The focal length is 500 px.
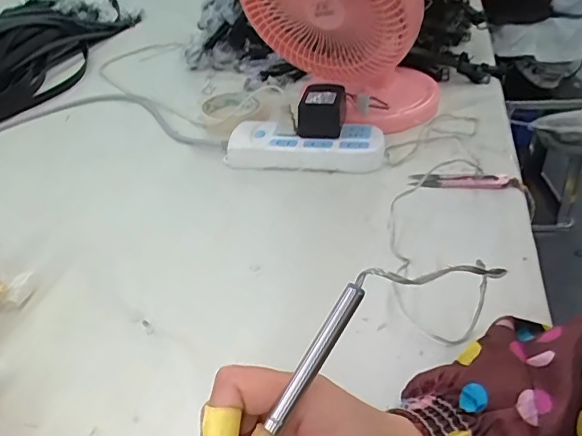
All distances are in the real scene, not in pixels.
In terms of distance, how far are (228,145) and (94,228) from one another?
19.5 centimetres

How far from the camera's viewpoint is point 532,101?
1341mm

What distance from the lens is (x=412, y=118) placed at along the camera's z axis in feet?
2.08

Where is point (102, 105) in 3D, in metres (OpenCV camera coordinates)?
(-0.281, -0.168, 0.745)

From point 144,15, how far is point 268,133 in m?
0.71

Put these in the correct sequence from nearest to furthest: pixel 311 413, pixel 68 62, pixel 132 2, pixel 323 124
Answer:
pixel 311 413 < pixel 323 124 < pixel 68 62 < pixel 132 2

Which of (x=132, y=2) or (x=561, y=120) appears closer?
(x=132, y=2)

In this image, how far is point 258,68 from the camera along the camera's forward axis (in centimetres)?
84.1

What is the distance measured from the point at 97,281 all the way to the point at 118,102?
1.271 feet

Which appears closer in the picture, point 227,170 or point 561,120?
point 227,170

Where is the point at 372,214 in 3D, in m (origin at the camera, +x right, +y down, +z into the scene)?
(0.083, -0.004, 0.514)

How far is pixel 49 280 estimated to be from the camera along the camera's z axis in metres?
0.45

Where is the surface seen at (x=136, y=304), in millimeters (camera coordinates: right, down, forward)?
(-135, 75, 438)

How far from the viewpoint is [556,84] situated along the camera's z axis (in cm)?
129.2

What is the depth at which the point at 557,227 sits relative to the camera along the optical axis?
1.51 m

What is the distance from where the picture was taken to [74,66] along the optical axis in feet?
2.93

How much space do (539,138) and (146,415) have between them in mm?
1366

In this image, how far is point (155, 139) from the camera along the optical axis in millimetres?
672

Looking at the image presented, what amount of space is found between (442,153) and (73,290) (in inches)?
16.86

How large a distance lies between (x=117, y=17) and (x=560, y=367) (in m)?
1.11

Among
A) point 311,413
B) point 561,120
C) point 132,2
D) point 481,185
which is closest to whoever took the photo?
point 311,413

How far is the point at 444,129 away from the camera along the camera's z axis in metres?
0.63

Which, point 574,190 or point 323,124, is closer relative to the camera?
point 323,124
